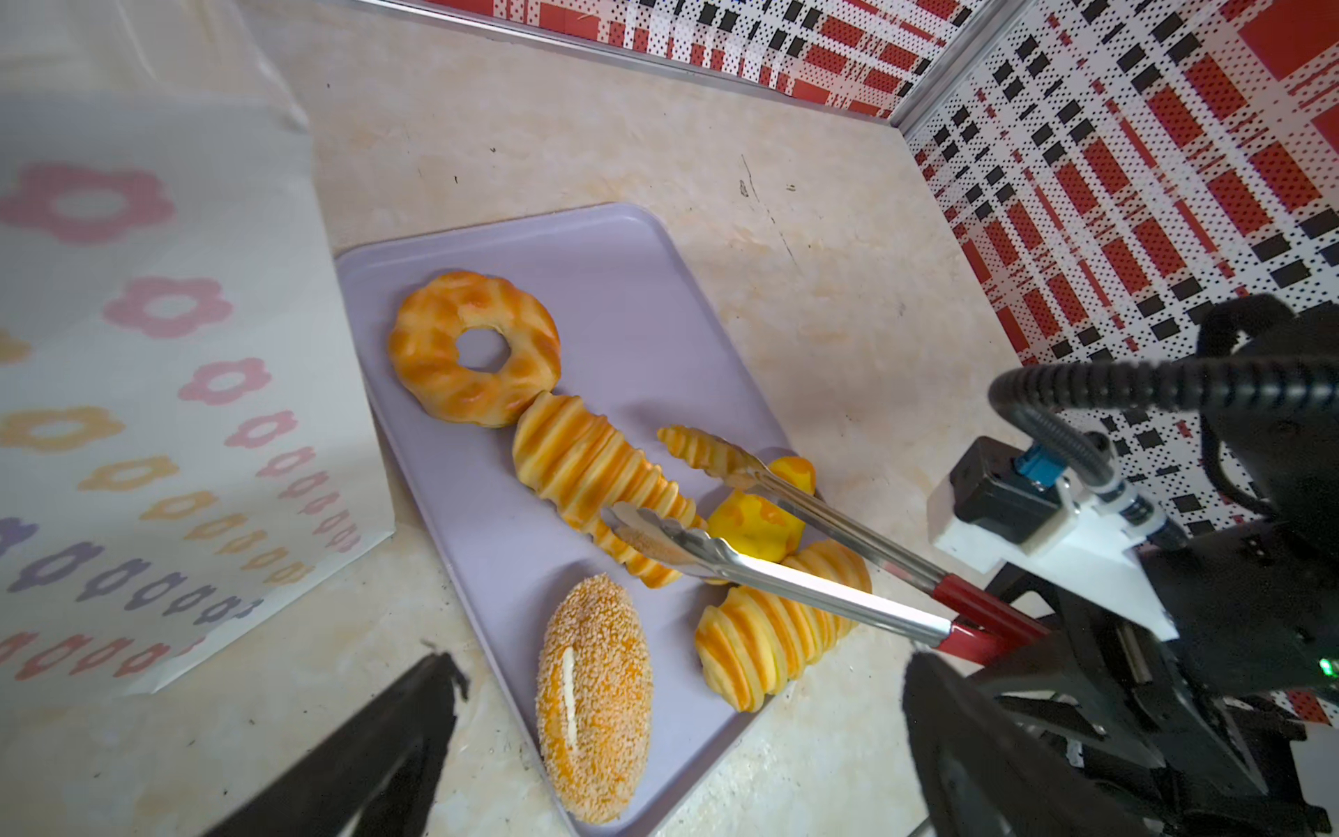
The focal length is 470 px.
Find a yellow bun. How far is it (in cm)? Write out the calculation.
Pixel: (593, 702)
Edges: (537, 695), (650, 701)
Apparent size = sqrt((650 - 537)^2 + (701 - 695)^2) = 113 px
True size ≈ 5.8 cm
Depth = focal length * true size / apparent size = 470 * 5.8 / 113 = 24.1 cm
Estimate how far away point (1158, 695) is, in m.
0.18
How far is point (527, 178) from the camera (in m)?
0.41
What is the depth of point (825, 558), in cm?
33.7
